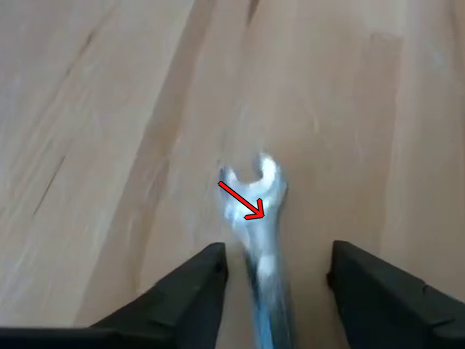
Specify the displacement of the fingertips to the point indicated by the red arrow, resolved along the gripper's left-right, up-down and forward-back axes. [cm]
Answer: Left: 0.8 cm / up: 1.8 cm / back: 0.9 cm
